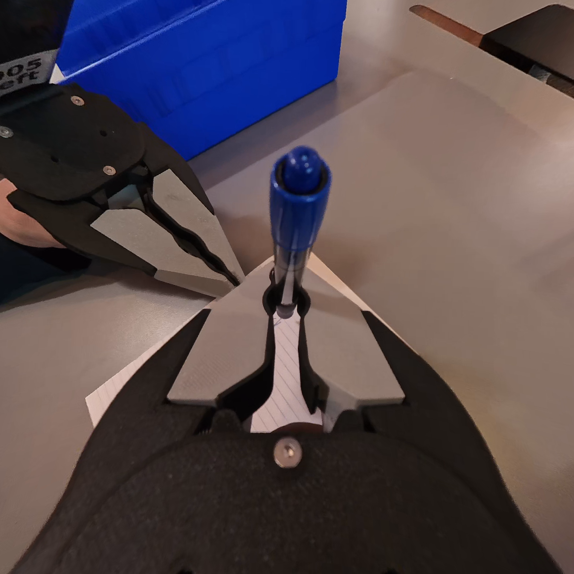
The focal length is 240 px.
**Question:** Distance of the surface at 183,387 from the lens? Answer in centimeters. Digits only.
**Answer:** 6.6

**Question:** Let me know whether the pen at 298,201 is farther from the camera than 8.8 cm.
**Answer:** no

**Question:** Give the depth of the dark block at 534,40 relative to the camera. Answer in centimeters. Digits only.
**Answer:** 26.4

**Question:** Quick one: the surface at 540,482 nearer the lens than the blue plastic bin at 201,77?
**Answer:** yes

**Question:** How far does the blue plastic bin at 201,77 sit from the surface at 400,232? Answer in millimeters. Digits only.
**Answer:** 225

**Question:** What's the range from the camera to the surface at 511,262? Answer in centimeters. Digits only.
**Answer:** 17.4

